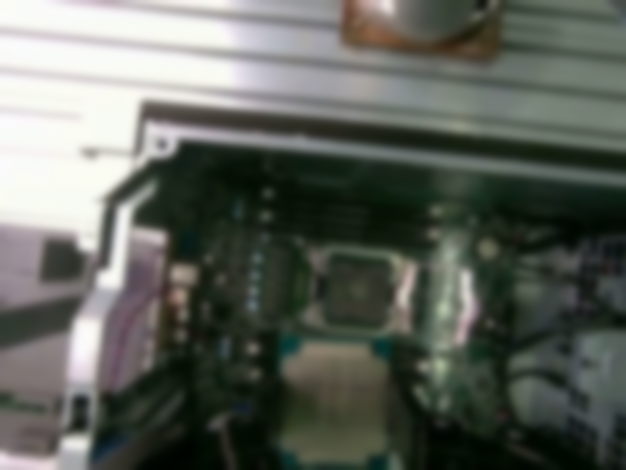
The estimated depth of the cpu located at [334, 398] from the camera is 5.9 inches.
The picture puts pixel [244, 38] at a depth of 15.1 inches.
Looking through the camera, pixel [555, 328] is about 11.6 inches away.
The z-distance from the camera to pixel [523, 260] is 14.6 inches.
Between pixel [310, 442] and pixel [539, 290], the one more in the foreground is pixel [310, 442].
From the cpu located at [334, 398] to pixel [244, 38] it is 14.1 inches.
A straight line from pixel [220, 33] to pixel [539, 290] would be 15.7 inches long.
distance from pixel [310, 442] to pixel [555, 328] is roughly 9.3 inches
